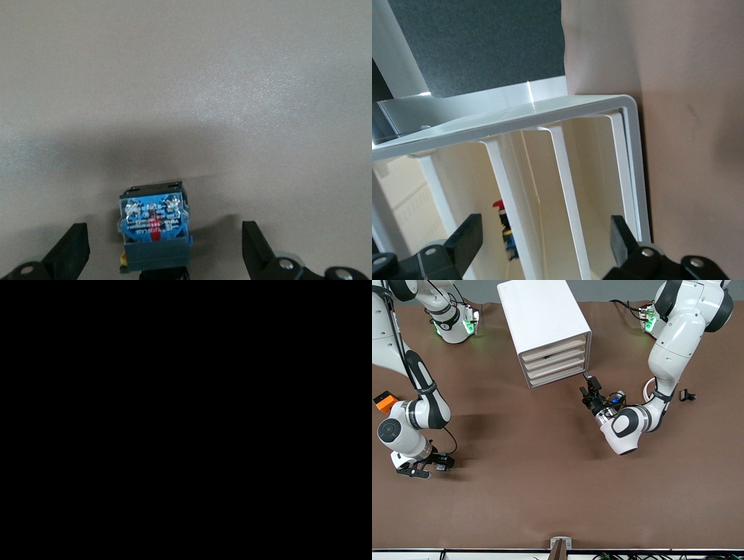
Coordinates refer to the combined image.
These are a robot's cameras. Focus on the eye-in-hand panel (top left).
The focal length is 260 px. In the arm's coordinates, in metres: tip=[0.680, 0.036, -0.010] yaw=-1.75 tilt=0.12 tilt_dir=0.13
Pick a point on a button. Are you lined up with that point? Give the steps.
Button: pixel (154, 228)
Where the gripper would land: (165, 226)
Error right in the image ~ -0.003 m
Error up in the image ~ 0.010 m
Image right, in the arm's axes = (cos(yaw), sin(yaw)) = (cos(-1.75), sin(-1.75)) = (-0.178, -0.984)
Image up, in the arm's axes = (-sin(yaw), cos(yaw)) = (0.984, -0.178)
Move = error right * image right + error up * image up = -0.003 * (-0.178, -0.984) + 0.010 * (0.984, -0.178) = (0.010, 0.001) m
New position = tip + move = (0.680, 0.036) + (0.010, 0.001) = (0.690, 0.037) m
Length of the move = sqrt(0.010**2 + 0.001**2) = 0.010 m
Lined up (within 0.02 m)? 0.010 < 0.02, so yes
